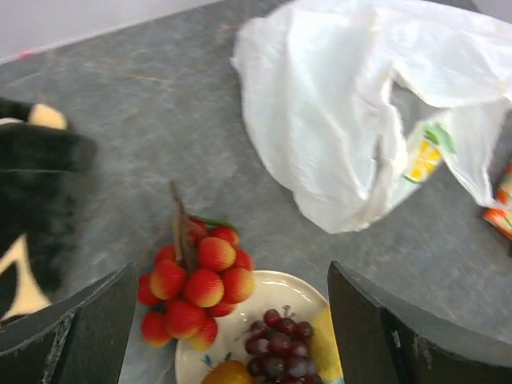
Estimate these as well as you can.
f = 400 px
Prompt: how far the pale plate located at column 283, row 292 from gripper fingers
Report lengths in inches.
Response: about 14 inches

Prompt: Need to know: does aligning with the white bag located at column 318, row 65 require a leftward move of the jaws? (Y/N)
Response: N

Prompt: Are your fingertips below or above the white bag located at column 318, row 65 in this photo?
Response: below

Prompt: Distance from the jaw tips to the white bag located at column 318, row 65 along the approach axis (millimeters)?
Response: about 328 millimeters

